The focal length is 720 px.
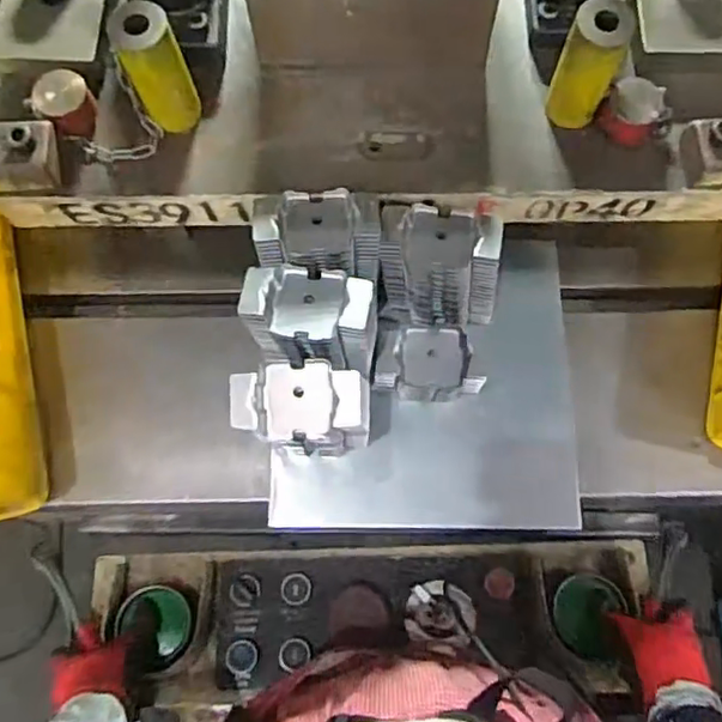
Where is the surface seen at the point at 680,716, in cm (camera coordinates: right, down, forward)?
(24.2, 26.9, 53.2)

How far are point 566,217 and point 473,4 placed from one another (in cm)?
18.0

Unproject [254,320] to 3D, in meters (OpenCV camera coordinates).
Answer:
(-0.074, -0.028, 0.503)

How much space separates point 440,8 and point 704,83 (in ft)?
0.706

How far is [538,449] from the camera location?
0.613m

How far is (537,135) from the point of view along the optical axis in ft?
1.831

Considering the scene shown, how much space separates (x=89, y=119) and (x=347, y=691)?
47.5 centimetres

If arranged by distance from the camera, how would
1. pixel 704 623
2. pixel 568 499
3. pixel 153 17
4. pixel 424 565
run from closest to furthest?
pixel 153 17, pixel 568 499, pixel 424 565, pixel 704 623

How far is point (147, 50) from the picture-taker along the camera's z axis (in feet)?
1.596

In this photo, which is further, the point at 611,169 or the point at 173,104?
the point at 611,169

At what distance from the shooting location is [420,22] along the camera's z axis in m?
0.557

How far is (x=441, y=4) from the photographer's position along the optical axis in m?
0.551

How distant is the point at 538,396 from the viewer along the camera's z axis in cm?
62.0

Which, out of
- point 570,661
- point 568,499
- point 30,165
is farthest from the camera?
point 570,661

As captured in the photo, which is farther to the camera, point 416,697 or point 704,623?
point 704,623

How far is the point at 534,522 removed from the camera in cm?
60.8

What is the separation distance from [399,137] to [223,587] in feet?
1.546

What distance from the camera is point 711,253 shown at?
67.3 centimetres

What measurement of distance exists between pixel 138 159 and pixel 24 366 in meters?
0.221

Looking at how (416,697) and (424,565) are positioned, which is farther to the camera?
(424,565)

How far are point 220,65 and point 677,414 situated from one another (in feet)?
1.616

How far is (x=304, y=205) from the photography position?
1.757ft

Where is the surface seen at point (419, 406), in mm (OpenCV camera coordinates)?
(52, 40, 631)
